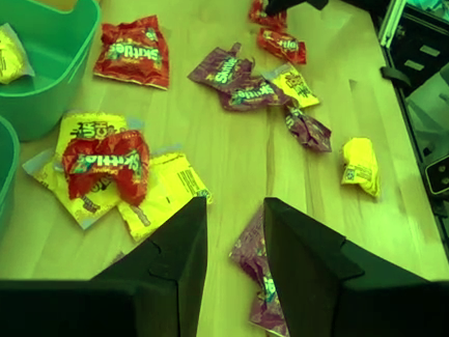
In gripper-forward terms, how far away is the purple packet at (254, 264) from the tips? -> 5.6in
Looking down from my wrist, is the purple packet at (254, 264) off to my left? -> No
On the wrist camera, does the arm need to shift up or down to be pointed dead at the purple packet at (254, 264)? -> Down
